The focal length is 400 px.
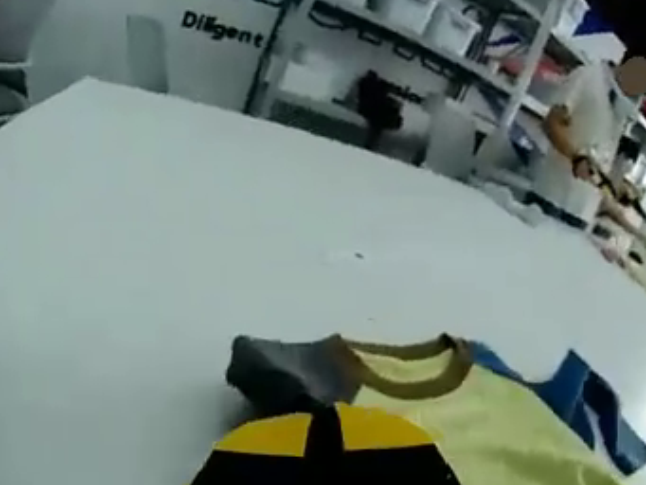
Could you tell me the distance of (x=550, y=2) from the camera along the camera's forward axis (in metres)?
2.00

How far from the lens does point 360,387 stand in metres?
0.27

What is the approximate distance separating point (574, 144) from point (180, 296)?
1608mm

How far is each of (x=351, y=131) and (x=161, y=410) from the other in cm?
237.3

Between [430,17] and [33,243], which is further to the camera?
[430,17]

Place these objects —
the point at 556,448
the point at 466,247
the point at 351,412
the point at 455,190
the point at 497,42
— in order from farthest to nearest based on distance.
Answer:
1. the point at 497,42
2. the point at 455,190
3. the point at 466,247
4. the point at 556,448
5. the point at 351,412

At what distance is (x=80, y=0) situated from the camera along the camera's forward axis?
1679 millimetres

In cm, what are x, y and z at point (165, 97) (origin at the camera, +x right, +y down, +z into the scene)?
(-35.3, -32.3, 81.2)

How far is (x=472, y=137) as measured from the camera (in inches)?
90.42

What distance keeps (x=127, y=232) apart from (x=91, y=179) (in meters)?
0.11

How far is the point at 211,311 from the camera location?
0.946 ft

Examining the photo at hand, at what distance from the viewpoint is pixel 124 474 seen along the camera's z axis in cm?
15.4

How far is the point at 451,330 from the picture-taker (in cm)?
38.9

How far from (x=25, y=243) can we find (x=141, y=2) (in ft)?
7.61

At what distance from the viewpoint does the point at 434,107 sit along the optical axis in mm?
2220

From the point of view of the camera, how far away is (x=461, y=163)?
221.7 cm

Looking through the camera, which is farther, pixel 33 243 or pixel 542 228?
pixel 542 228

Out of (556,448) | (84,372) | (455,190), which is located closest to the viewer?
(84,372)

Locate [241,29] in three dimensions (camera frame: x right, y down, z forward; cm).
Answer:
(-50.8, -132.5, 222.0)

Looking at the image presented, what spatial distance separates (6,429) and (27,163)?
33.1 cm

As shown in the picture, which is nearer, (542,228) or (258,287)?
(258,287)

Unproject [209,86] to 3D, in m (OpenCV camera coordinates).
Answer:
(-0.717, -0.981, 2.328)

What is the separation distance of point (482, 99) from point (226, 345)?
324.6cm
